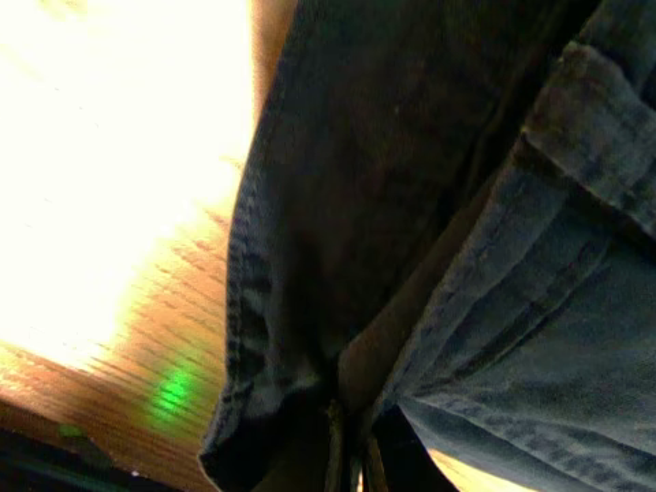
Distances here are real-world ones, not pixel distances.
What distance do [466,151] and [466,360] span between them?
0.194 ft

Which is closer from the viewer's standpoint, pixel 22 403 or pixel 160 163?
pixel 160 163

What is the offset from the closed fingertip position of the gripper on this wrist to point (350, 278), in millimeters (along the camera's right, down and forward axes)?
(1, -26, 8)

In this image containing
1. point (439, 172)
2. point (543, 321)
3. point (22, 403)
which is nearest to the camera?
point (439, 172)

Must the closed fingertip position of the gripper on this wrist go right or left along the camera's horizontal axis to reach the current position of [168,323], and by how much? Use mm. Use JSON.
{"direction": "left", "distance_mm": 47}

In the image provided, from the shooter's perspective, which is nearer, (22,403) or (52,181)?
(52,181)

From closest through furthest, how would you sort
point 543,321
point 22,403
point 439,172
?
point 439,172 → point 543,321 → point 22,403

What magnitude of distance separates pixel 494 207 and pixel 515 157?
0.48 inches

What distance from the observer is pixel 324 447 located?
0.064 m

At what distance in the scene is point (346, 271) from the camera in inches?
4.06

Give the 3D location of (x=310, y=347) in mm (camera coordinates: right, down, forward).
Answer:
(-4, 25, 110)

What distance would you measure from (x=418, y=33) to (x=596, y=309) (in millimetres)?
83

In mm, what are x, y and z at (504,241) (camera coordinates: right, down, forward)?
(41, -1, 101)

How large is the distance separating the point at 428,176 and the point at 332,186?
0.020m

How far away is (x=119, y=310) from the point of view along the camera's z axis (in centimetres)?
11.8

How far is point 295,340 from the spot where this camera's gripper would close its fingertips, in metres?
0.022

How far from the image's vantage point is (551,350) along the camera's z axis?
0.116 metres

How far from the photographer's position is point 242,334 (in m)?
0.112

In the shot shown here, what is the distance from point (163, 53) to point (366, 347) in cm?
7.4

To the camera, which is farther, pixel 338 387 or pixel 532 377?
pixel 532 377

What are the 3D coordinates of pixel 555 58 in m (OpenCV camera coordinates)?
(0.042, -0.034, 0.078)

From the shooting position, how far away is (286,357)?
112mm

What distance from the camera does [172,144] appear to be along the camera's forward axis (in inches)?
3.57

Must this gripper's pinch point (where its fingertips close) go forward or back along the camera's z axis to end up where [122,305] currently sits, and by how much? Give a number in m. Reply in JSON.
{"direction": "forward", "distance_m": 0.022}

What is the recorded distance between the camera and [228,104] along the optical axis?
8.6 centimetres

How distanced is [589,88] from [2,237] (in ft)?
0.425

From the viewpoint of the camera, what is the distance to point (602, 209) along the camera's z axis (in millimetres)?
101
